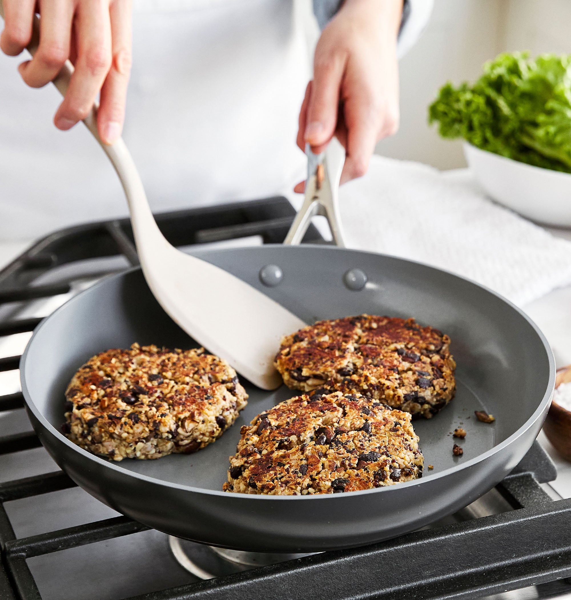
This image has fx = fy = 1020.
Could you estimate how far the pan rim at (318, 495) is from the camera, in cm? The depth is 44 cm.
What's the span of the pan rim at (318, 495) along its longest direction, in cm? Best guess, 25 cm.
